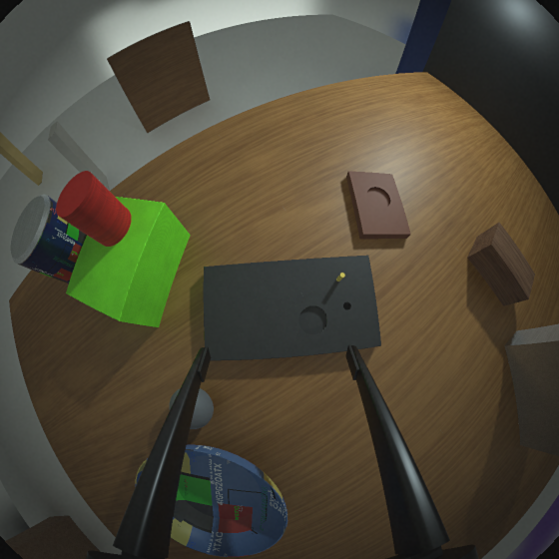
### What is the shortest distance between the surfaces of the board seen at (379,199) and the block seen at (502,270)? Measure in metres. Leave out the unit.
0.095

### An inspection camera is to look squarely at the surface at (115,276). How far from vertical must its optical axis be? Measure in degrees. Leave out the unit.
0

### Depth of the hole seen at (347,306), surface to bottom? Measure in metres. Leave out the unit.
0.007

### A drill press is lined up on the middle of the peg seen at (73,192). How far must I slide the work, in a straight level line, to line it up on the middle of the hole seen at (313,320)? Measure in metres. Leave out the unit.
0.190

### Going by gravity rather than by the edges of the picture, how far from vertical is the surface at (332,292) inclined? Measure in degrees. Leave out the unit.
90

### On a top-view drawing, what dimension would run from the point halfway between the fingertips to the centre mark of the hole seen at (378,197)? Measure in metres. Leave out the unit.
0.192

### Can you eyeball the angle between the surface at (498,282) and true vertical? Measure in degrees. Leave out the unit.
0

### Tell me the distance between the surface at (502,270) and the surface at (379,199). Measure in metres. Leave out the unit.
0.176

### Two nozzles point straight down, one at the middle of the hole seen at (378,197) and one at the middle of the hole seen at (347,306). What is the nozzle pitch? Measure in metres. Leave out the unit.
0.130

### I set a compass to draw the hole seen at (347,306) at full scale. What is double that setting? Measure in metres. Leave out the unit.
0.007

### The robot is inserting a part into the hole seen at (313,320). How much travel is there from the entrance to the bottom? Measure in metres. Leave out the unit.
0.004

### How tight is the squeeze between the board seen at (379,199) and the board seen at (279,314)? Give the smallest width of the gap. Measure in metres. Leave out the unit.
0.023

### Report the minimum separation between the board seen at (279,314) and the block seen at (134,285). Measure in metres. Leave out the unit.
0.034

